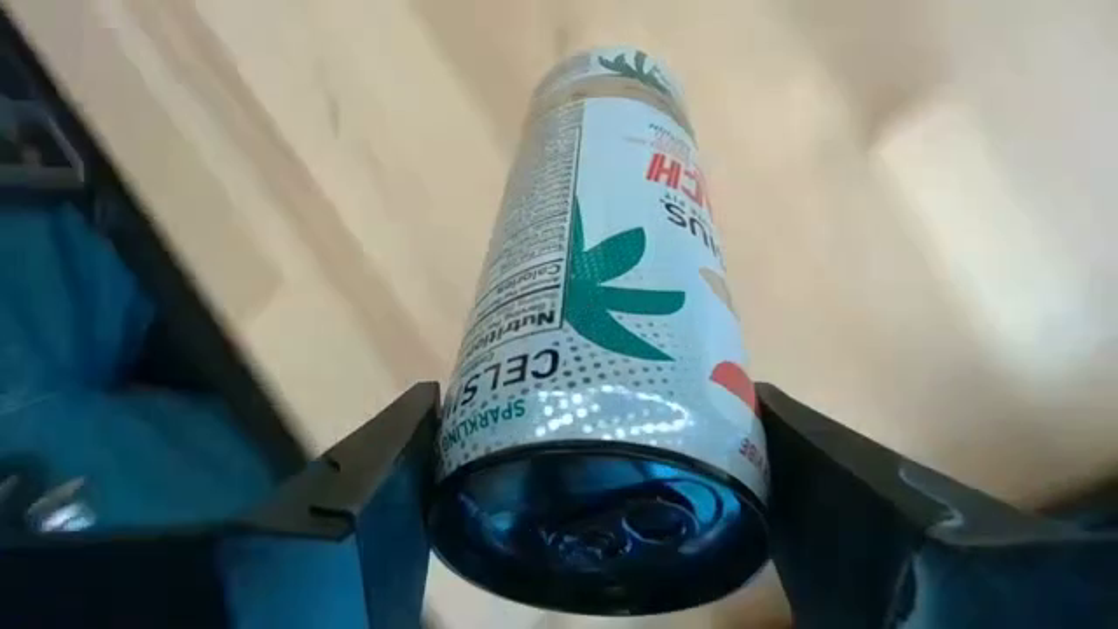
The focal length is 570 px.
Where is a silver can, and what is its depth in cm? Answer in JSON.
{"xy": [596, 516], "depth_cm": 8.0}
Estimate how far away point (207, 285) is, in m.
0.327
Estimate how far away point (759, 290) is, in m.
0.274
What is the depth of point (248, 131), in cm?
30.7
